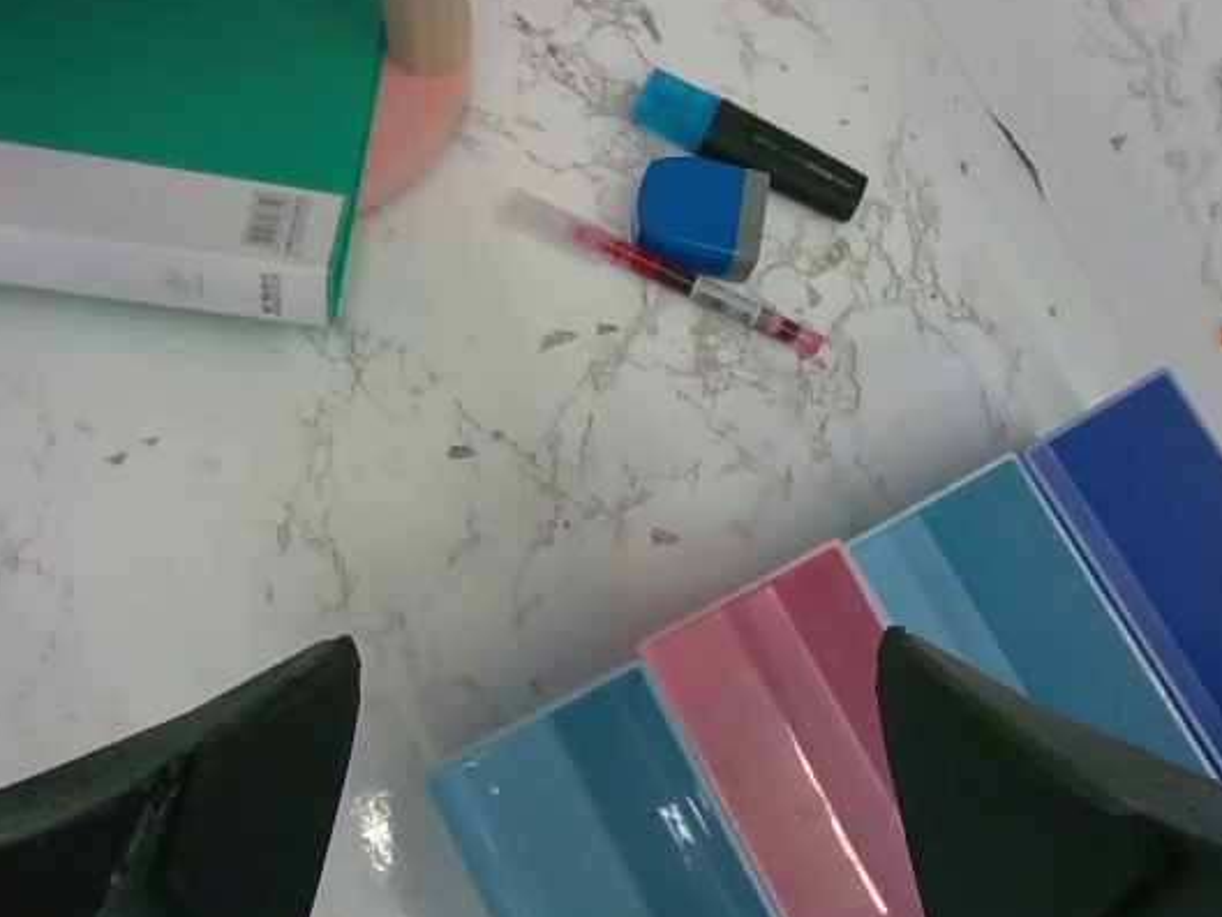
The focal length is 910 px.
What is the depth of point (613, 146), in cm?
39.2
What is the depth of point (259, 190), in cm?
32.0
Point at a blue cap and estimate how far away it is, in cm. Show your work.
Pixel: (673, 109)
Opposite edges: (642, 93), (708, 126)
Apparent size = sqrt((708 - 642)^2 + (126 - 93)^2) = 74 px
Real size ≈ 3.2 cm
Depth = focal length * real size / apparent size = 910 * 3.2 / 74 = 39.4 cm
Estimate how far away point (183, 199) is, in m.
0.313
